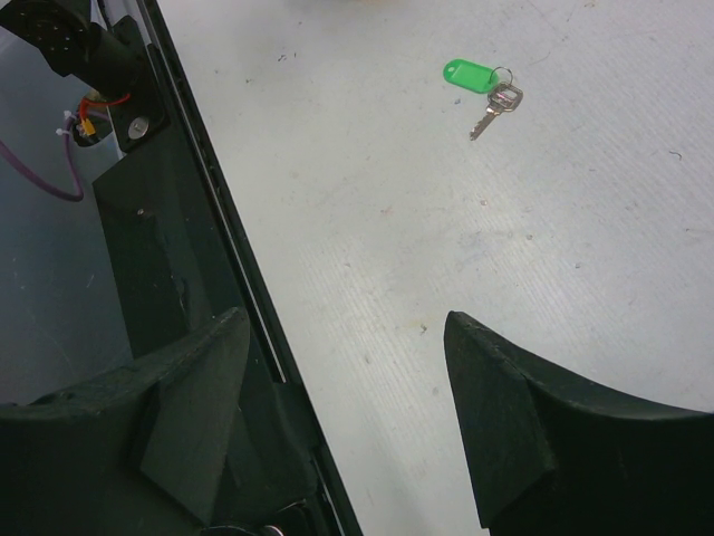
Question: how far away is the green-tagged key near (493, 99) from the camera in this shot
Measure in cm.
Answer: 35.3

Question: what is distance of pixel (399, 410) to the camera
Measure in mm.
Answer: 321

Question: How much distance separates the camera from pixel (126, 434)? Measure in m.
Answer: 0.069

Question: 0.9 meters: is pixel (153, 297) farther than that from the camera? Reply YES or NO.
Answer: NO.

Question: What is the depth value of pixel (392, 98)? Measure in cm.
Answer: 39.1

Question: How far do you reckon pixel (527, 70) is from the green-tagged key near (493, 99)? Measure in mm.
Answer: 34

